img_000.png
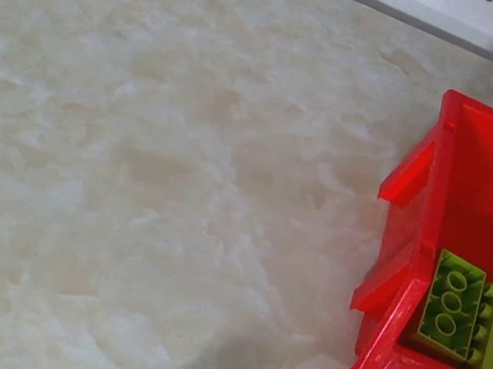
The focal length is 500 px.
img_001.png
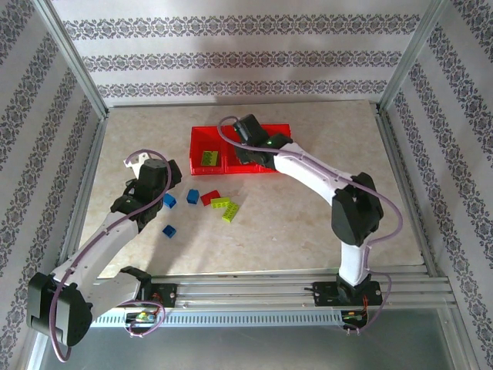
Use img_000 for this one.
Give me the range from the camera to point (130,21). 15.7 inches
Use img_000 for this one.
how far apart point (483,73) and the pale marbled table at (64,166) 15.1 inches
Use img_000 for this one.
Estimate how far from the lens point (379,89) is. 17.0 inches
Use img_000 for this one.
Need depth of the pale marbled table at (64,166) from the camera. 12.2 inches
